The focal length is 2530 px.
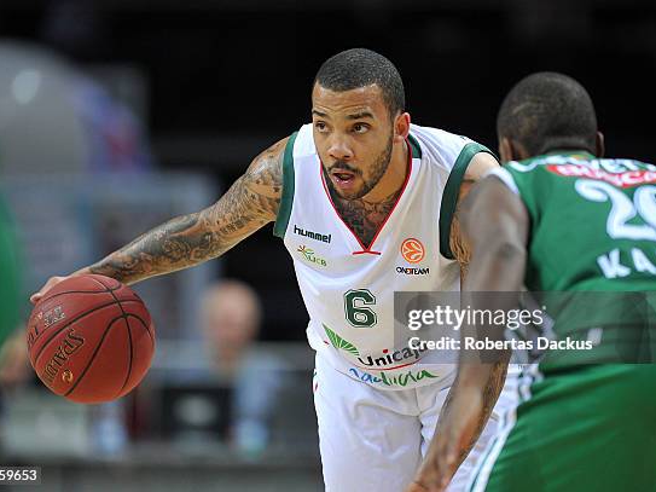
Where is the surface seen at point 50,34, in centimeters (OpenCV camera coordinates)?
(-285, -217, 2601)

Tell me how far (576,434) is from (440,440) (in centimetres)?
48

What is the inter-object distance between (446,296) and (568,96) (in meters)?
1.21

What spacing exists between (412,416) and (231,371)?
6.95 m

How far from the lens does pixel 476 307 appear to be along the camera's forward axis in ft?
23.4

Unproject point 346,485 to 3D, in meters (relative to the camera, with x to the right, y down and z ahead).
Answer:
(0.07, 0.93, 9.87)

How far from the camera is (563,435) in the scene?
22.6ft

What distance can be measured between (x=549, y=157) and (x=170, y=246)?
2687mm

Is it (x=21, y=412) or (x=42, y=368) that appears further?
(x=21, y=412)

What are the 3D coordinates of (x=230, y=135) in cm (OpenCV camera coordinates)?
(-97, -109, 2509)

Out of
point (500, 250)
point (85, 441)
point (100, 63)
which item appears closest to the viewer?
point (500, 250)

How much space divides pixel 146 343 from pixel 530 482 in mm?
3127

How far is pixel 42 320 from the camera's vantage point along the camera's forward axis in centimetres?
946

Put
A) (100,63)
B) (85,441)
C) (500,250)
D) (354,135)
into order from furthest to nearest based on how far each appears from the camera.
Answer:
(100,63), (85,441), (354,135), (500,250)

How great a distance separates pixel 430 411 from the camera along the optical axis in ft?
32.1

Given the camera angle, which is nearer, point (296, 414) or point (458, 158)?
point (458, 158)

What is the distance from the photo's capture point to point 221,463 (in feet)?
50.9

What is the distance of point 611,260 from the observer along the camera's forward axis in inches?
278

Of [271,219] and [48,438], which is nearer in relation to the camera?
[271,219]

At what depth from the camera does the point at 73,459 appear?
15.6m

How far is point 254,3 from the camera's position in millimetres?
26672

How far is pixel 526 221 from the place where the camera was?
7203 millimetres

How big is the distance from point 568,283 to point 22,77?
13932 mm
